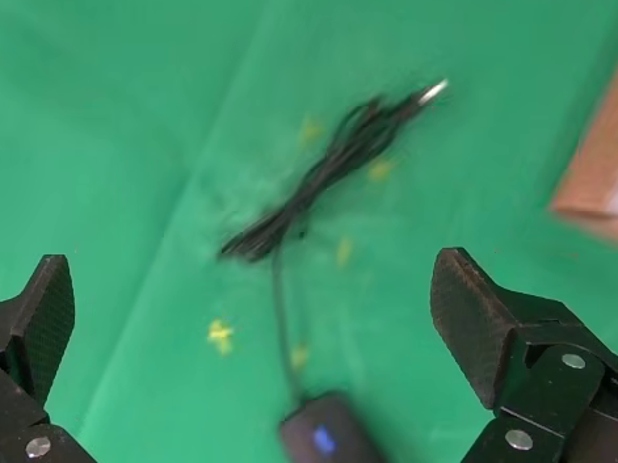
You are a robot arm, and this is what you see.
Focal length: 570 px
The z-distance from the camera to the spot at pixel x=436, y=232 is 15.4 in.
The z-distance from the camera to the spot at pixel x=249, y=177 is 13.9 in.
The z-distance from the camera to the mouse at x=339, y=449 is 14.9 in.
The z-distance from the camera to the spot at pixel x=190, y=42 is 13.2 in.
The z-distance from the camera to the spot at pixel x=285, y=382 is 14.8 in.
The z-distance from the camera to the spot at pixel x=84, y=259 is 13.0 in.
